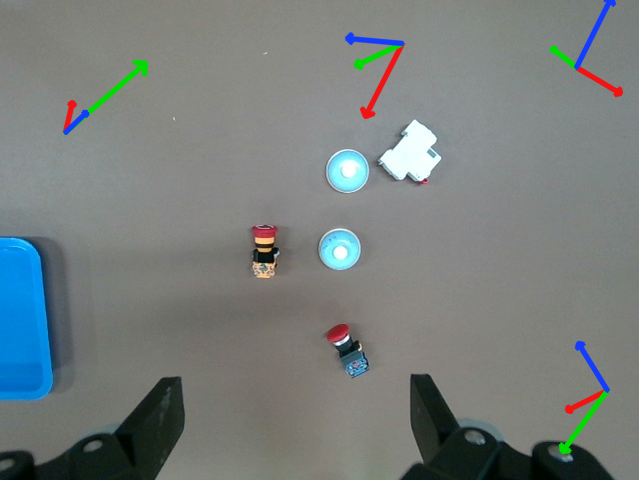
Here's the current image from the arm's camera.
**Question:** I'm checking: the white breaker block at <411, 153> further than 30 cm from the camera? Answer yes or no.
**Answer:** Yes.

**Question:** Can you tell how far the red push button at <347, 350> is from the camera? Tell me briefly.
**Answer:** 60.0 cm, roughly.

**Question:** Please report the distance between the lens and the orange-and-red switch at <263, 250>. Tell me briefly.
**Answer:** Estimated at 57.8 cm.

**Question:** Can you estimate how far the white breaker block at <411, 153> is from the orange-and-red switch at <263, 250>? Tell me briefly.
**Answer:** About 25.7 cm, straight-line.

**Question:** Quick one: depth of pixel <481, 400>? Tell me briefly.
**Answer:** 63.3 cm, roughly.

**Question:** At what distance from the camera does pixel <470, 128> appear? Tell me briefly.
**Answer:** I'd say 57.1 cm.

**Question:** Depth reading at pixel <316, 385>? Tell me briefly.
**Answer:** Somewhere near 63.6 cm.

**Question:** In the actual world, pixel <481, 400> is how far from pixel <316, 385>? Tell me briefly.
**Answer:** Somewhere around 27.5 cm.

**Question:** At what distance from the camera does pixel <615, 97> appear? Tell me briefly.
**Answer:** Approximately 55.9 cm.

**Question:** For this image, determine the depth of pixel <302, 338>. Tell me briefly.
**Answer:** Depth: 62.4 cm.

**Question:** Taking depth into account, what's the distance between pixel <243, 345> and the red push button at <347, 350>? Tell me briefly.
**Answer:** Approximately 17.1 cm.

